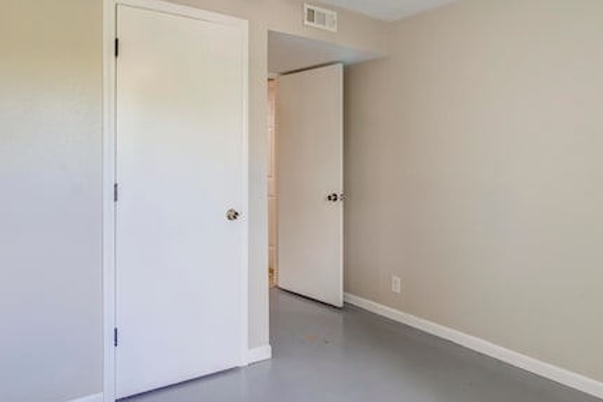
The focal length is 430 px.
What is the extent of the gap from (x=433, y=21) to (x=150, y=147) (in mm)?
2170

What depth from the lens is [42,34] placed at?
6.53 feet

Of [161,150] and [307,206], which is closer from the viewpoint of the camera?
[161,150]

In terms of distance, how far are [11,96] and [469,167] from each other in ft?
8.74

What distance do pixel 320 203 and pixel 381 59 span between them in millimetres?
1318

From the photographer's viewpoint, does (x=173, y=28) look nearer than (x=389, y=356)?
Yes

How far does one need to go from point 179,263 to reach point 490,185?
2001mm

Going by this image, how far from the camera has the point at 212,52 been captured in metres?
2.49

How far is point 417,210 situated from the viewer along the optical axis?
3.30 m

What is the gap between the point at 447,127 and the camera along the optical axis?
9.95 ft

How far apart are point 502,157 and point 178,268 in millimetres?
2096

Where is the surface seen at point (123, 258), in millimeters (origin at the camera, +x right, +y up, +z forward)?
(-931, -295, 2297)

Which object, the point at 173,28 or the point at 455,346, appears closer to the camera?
the point at 173,28

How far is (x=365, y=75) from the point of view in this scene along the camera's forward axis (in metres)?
3.64

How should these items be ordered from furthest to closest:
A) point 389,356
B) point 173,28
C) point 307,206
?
1. point 307,206
2. point 389,356
3. point 173,28

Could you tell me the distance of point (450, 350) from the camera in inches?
117

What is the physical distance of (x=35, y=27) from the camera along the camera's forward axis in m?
1.97

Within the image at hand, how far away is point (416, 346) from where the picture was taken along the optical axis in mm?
3029

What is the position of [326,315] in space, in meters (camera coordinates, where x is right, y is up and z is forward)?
(0.20, -0.92, 3.62)

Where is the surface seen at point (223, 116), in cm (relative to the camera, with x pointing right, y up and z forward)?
(-47, 51, 257)

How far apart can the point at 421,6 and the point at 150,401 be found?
9.84 feet

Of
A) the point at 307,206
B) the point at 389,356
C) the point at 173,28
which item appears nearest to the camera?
the point at 173,28

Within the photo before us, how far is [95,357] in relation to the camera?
7.40 feet
